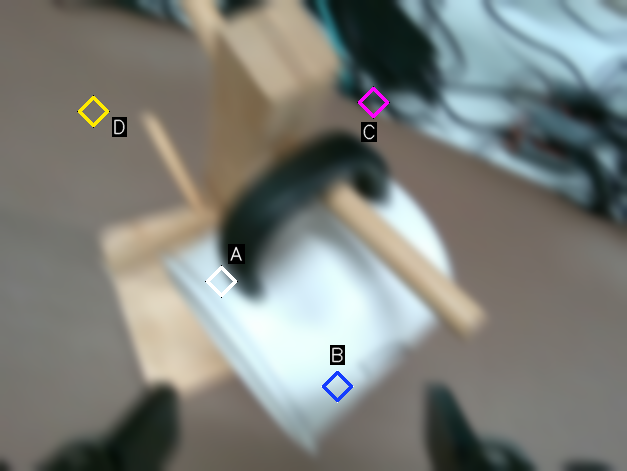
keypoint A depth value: 15.1 centimeters
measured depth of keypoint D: 45.6 centimeters
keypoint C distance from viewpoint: 55.8 centimeters
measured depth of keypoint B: 15.7 centimeters
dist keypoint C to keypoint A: 45.8 centimeters
